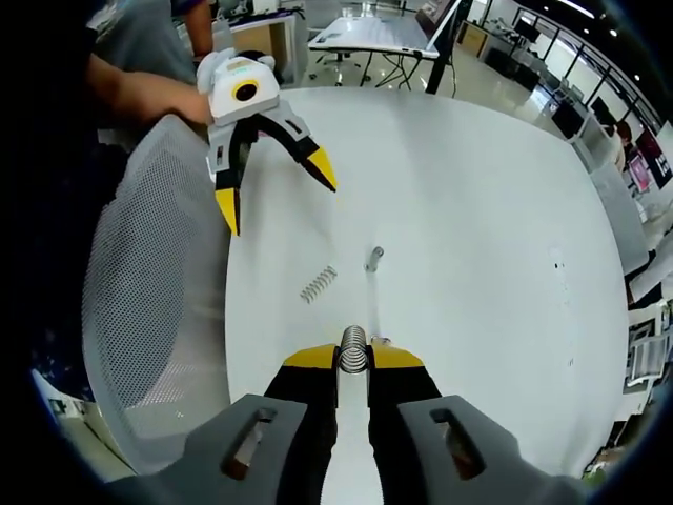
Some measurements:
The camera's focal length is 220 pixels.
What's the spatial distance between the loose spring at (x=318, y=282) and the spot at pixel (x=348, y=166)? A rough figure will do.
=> Approx. 8 inches.
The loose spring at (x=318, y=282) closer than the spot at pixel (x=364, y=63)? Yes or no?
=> Yes.
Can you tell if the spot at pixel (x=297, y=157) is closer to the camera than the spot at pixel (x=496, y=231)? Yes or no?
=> Yes.
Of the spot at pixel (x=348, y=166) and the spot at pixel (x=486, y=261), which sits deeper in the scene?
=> The spot at pixel (x=348, y=166).
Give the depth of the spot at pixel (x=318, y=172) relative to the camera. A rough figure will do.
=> Approx. 9 inches.
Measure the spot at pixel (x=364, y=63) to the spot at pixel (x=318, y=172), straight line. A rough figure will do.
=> Approx. 104 inches.
